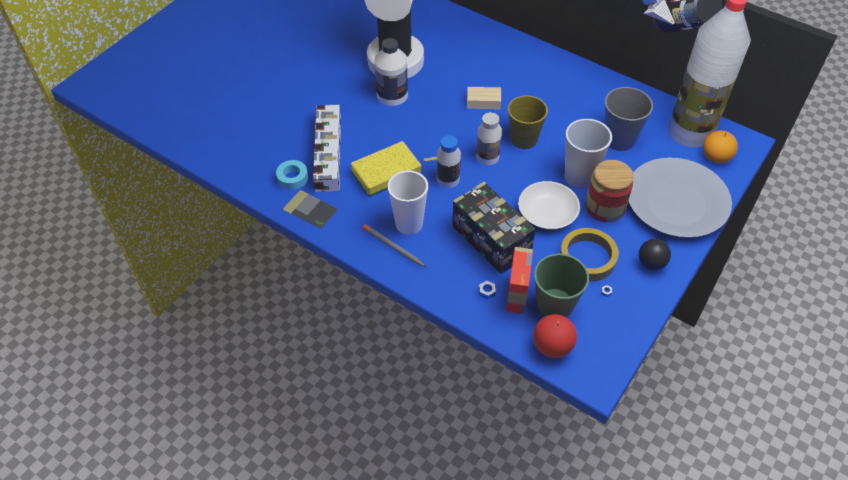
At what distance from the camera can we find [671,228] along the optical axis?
147.0 centimetres

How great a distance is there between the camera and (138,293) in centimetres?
245.2

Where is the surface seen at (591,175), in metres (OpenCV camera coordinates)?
(0.303, -0.117, 1.508)

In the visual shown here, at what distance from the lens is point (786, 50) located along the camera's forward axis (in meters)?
1.615

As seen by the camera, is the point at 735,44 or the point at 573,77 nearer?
the point at 735,44

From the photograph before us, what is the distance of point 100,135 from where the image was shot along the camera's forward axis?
1.884m

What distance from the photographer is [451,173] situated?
1.513 metres

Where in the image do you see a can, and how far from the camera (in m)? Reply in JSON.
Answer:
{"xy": [688, 14], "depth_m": 1.490}

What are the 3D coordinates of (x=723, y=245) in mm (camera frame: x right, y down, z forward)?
(746, 14, 2077)

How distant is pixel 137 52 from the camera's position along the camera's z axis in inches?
69.96

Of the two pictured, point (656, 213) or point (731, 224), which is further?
point (731, 224)

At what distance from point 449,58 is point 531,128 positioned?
1.029 ft

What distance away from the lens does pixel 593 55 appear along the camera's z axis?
6.258 ft

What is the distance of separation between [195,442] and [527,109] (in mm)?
1252

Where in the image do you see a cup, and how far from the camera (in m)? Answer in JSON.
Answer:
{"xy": [585, 160], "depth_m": 1.465}

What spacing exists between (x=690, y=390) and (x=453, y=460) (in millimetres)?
673

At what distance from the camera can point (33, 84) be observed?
2993 millimetres

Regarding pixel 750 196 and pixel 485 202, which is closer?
pixel 485 202

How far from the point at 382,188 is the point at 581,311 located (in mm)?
426
